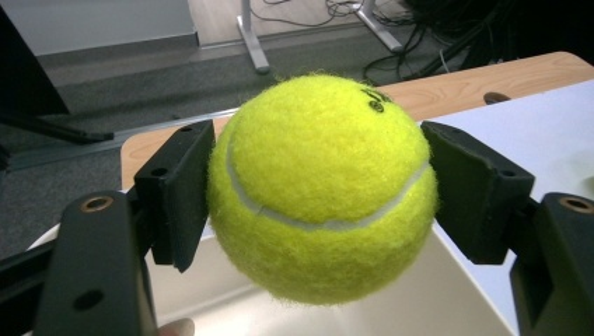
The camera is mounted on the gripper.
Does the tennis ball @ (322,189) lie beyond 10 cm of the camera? no
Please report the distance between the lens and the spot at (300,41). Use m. 1.741 m
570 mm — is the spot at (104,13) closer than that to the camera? no
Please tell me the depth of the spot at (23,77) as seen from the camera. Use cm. 105.2 cm
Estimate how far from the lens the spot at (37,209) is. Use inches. 40.4 in
